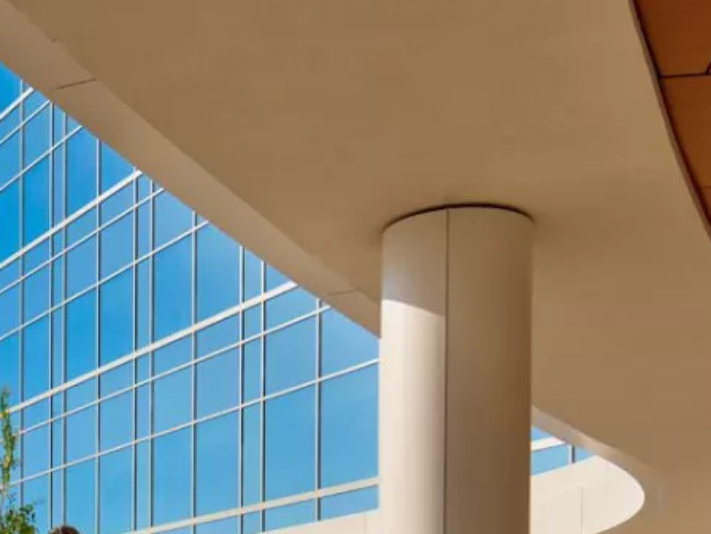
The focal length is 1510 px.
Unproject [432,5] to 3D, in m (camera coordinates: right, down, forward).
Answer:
(0.27, -0.91, 5.28)

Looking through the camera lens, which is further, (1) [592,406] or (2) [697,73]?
(1) [592,406]

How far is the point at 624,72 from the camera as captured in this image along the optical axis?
589 centimetres

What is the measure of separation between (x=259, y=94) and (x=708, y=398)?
6.42 metres

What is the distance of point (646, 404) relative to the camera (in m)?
11.6

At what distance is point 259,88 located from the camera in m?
6.02

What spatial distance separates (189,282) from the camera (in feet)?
113

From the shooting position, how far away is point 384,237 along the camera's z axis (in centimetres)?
797

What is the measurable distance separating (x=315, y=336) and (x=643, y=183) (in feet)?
75.1

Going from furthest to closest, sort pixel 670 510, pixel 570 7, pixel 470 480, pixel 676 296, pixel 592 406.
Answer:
pixel 670 510 > pixel 592 406 > pixel 676 296 > pixel 470 480 > pixel 570 7

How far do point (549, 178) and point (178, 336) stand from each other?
1098 inches

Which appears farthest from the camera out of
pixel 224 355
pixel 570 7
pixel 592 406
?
pixel 224 355

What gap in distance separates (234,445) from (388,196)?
25214 millimetres

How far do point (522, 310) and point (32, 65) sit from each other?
2.89 metres

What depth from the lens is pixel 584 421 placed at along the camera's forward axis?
40.0ft

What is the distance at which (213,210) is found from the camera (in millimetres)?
8576

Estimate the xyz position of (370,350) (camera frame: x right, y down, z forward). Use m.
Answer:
(0.29, 1.58, 28.56)

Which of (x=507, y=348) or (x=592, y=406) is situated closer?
(x=507, y=348)

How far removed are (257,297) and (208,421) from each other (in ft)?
11.0

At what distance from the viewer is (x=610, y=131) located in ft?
21.4

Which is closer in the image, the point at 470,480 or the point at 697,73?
the point at 697,73

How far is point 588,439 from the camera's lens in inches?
516

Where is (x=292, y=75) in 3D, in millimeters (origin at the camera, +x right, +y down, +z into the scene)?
(-244, -745, 5896)
